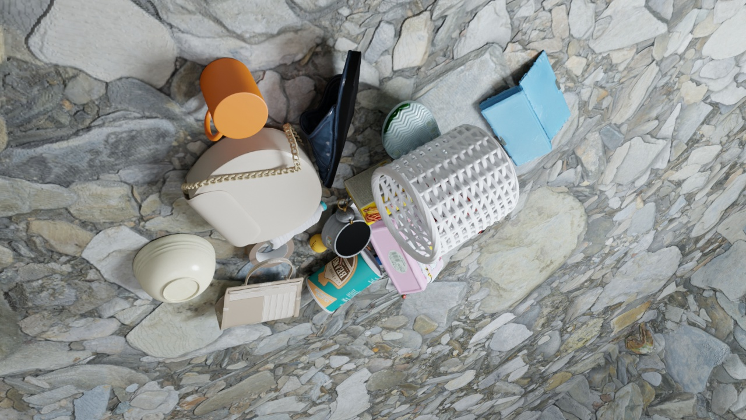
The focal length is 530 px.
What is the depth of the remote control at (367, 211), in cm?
115.6
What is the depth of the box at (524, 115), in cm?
112.0
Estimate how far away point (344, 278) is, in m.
1.155
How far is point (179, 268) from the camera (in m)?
0.965
